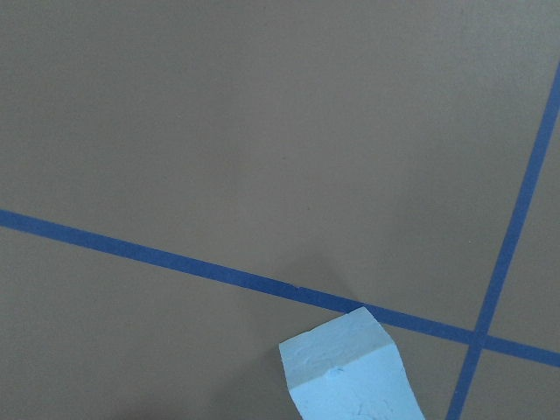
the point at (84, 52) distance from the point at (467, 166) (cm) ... 25
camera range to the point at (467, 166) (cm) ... 27
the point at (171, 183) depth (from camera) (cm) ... 25
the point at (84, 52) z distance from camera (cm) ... 24
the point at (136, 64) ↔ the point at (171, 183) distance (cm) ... 7
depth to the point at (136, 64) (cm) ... 24
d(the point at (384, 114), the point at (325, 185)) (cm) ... 6
